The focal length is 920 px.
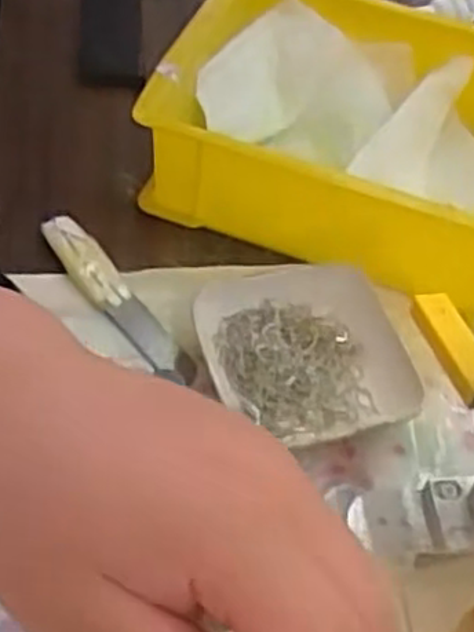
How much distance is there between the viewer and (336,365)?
46.1cm

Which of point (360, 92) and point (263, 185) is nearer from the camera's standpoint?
point (263, 185)

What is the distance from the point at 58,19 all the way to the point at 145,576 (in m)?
0.490

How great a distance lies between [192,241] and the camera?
0.511m

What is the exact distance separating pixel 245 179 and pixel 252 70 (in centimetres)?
11.0

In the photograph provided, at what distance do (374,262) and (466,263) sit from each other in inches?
1.98

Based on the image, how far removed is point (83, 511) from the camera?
20.8cm

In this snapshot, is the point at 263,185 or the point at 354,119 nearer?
the point at 263,185

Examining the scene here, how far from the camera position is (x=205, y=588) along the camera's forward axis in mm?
200

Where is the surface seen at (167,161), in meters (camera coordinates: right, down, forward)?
(-0.037, -0.082, 0.483)

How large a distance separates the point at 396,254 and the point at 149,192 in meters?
0.139

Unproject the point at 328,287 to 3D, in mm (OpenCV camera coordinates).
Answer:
(48, -16, 480)

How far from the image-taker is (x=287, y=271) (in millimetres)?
490

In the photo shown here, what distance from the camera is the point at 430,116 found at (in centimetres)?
55.4

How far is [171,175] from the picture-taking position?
49.0 cm

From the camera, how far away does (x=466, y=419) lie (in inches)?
17.89

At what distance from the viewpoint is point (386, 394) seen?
1.499 feet

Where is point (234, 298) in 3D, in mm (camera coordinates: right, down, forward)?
(-1, -10, 470)

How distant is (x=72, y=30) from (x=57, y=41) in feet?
0.049

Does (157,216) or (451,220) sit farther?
(157,216)

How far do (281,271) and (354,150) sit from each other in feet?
0.327
